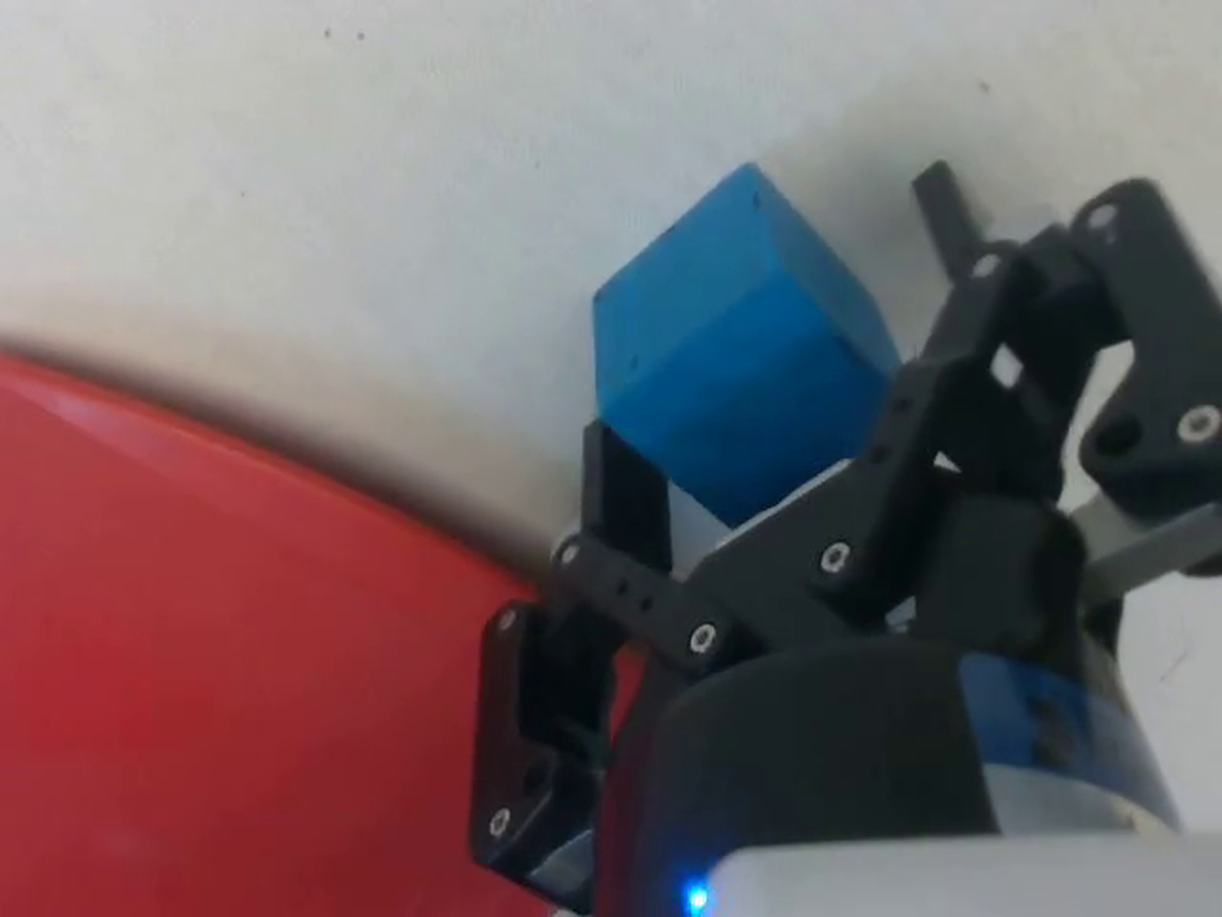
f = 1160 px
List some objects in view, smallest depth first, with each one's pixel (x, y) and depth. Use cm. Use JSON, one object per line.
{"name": "blue cube", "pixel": [737, 352], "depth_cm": 22.8}
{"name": "red plastic container", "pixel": [237, 681], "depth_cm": 35.2}

